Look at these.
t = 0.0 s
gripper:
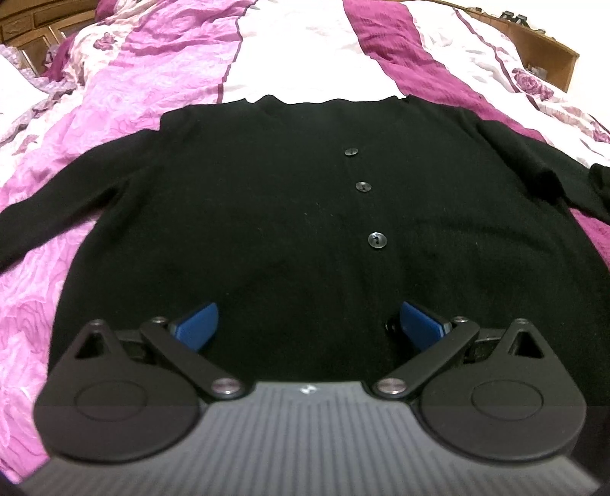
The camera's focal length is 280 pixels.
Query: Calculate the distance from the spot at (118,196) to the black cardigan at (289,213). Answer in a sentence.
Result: They're about 14.5 cm apart.
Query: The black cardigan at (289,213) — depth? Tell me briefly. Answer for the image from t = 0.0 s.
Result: About 19.1 cm.
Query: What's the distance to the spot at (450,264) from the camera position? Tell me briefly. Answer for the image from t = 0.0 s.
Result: About 16.3 cm.
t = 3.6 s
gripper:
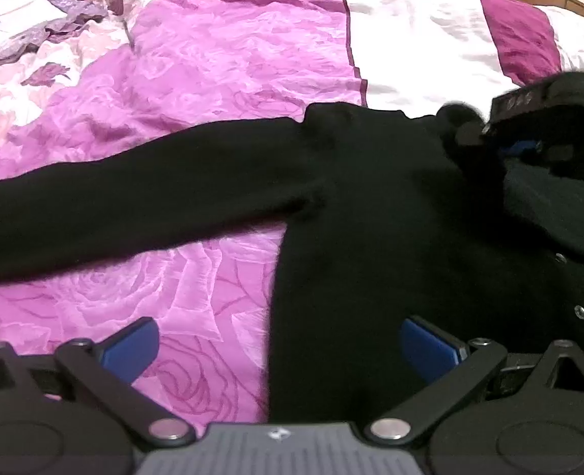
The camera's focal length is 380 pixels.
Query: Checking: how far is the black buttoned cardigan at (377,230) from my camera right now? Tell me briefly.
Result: Looks like 25.2 cm.
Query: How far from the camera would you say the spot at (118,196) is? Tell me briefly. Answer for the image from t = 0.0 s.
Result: About 19.4 cm.
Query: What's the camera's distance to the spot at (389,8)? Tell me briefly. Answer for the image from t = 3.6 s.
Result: 65.8 cm or so.
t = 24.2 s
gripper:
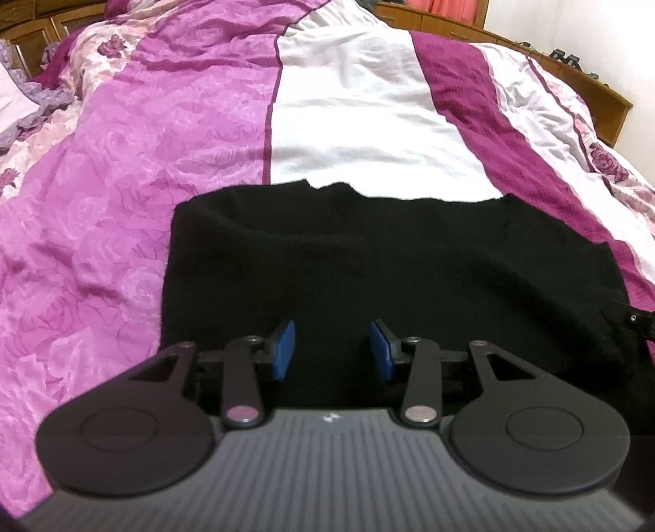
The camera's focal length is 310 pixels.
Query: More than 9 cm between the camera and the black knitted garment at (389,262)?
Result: yes
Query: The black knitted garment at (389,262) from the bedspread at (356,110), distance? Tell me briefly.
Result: Estimated: 32.7 cm.
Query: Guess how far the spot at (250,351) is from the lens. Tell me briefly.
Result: Estimated at 9.2 cm.
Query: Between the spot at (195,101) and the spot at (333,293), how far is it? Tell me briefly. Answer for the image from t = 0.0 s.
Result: roughly 36.3 cm
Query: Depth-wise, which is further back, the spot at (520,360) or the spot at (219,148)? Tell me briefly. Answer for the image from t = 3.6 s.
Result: The spot at (219,148), by depth.
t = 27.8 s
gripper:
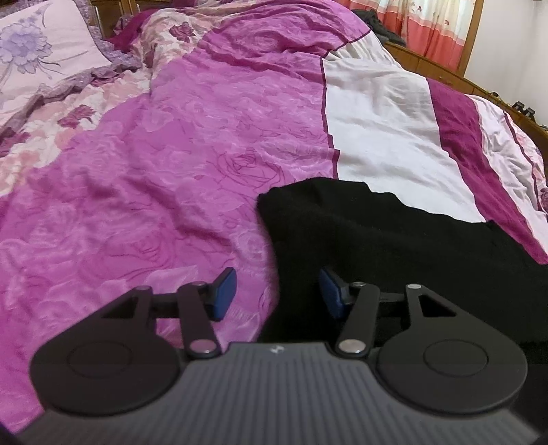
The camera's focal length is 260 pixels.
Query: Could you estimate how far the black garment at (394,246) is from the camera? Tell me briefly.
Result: Depth: 20.3 cm.
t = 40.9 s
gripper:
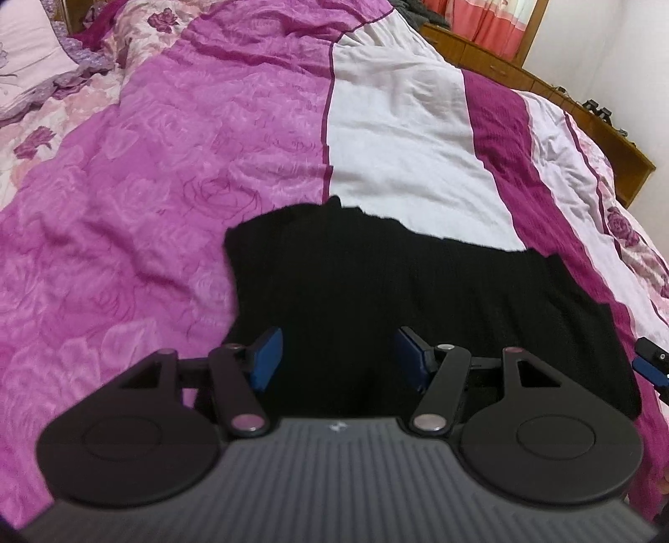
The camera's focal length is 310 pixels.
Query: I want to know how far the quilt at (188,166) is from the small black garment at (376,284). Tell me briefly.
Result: Best guess: 23.7 cm.
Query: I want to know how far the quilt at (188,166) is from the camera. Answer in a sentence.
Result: The quilt at (188,166) sits about 30.2 cm away.
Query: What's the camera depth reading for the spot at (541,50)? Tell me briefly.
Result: Roughly 179.9 cm.
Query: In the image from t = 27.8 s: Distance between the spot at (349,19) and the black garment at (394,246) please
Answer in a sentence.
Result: My estimate is 91.7 cm.
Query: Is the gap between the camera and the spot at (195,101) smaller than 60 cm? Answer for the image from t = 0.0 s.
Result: yes
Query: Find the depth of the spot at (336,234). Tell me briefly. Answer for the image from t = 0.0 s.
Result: Roughly 17.8 cm.
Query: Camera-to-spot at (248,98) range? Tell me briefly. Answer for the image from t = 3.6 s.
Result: Maybe 38.9 cm.
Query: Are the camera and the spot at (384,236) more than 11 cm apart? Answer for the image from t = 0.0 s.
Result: yes
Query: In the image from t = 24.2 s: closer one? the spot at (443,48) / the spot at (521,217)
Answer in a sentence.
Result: I'd say the spot at (521,217).
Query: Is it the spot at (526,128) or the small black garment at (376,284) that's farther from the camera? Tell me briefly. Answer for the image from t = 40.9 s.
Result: Looks like the spot at (526,128).
